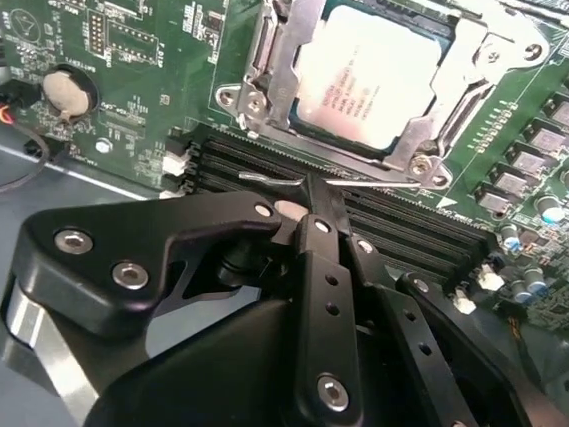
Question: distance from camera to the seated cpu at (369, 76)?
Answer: Estimated at 13.7 centimeters.

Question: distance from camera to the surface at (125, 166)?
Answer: Estimated at 19.7 centimeters.

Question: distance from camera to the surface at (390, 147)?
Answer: Estimated at 15.6 centimeters.

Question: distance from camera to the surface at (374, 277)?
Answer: Estimated at 11.0 centimeters.

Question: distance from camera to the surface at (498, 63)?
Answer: Estimated at 12.9 centimeters.

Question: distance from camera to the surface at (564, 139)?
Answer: Estimated at 14.3 centimeters.

